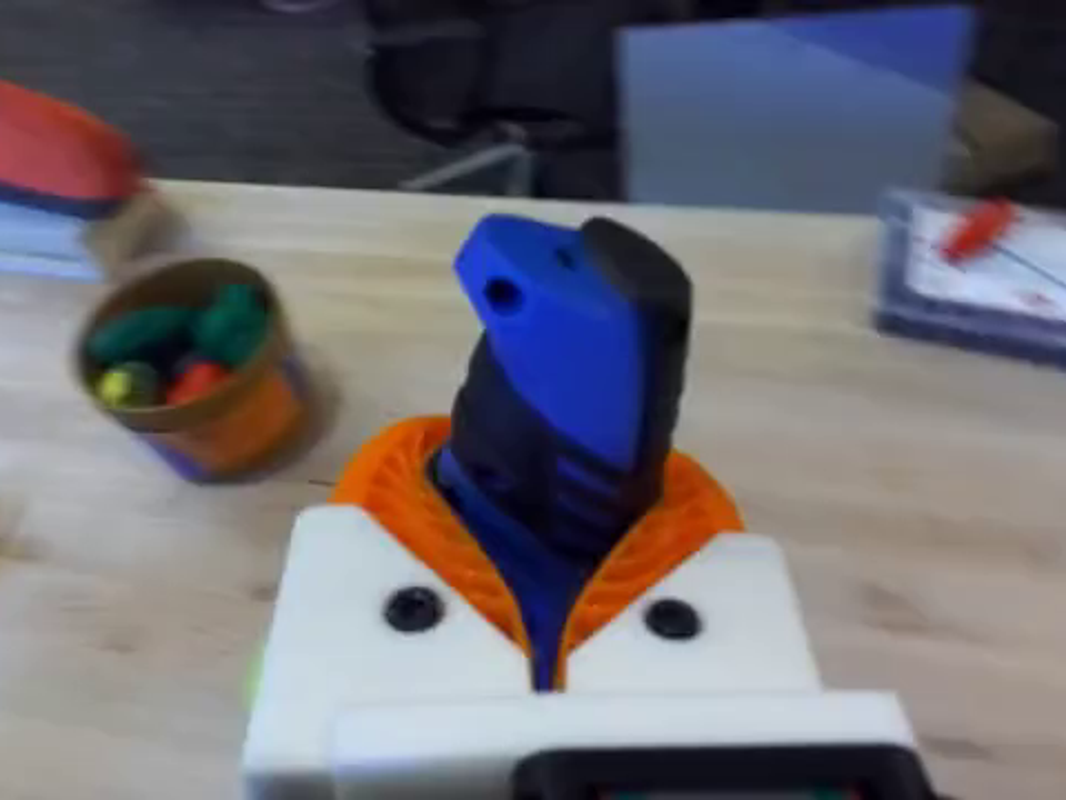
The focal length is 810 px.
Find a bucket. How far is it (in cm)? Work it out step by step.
Location: (218, 434)
Opposite edges: (116, 290), (294, 434)
Apparent size = sqrt((294 - 116)**2 + (434 - 290)**2) = 229 px
Actual size ~ 15.8 cm
Distance = focal length * actual size / apparent size = 810 * 15.8 / 229 = 55.9 cm
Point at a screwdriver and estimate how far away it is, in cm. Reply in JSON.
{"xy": [989, 221], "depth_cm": 60.6}
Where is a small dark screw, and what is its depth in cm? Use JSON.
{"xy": [416, 603], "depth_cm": 13.7}
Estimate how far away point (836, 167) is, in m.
1.590
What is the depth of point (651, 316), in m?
0.154
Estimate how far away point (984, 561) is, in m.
0.493
